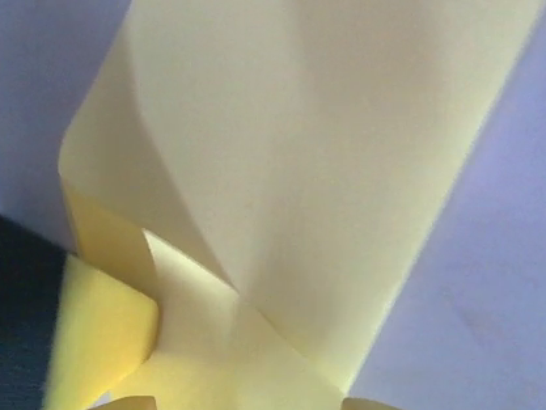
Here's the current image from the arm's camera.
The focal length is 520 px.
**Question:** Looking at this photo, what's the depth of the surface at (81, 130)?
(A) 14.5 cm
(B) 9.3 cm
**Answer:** (A)

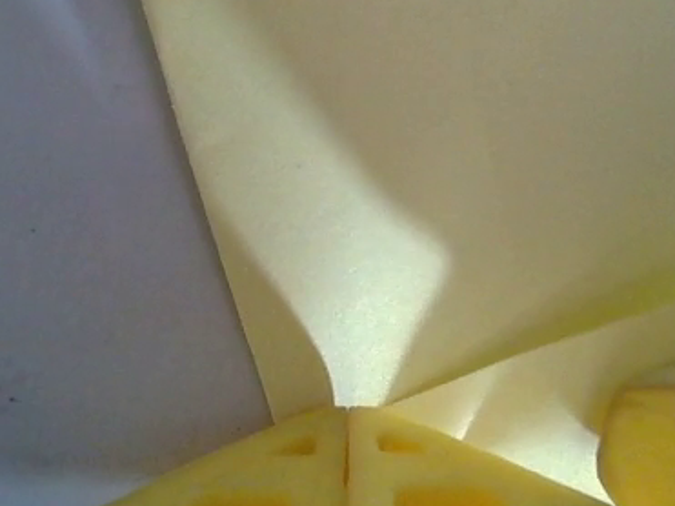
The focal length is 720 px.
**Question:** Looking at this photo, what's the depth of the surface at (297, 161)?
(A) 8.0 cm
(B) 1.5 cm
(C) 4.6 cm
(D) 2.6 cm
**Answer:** (A)

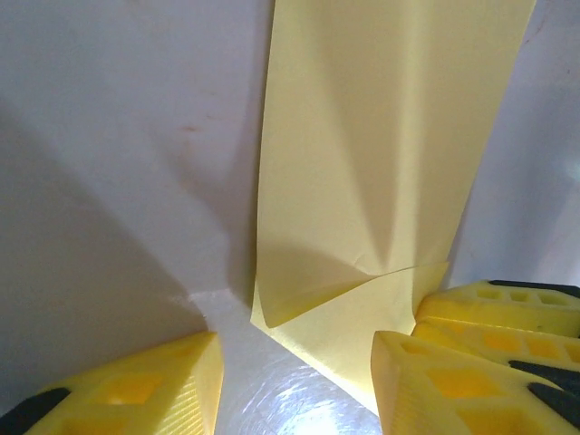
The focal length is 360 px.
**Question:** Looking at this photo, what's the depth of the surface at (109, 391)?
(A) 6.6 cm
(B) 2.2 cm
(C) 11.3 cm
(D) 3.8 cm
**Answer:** (A)

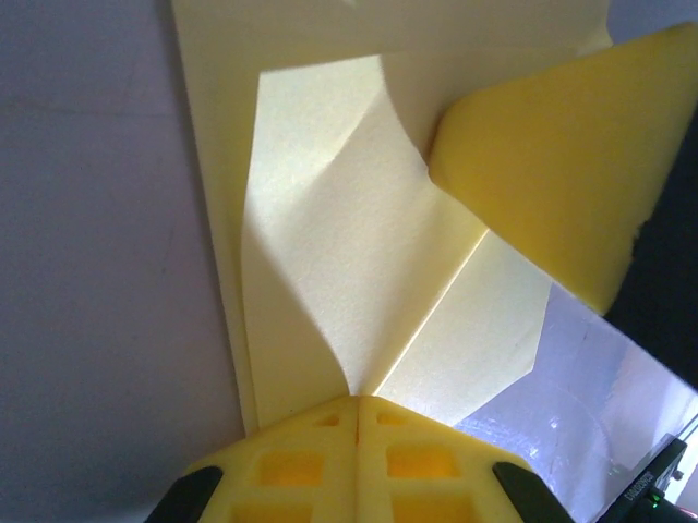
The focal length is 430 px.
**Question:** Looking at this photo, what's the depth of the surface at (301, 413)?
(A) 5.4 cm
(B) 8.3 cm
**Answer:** (B)

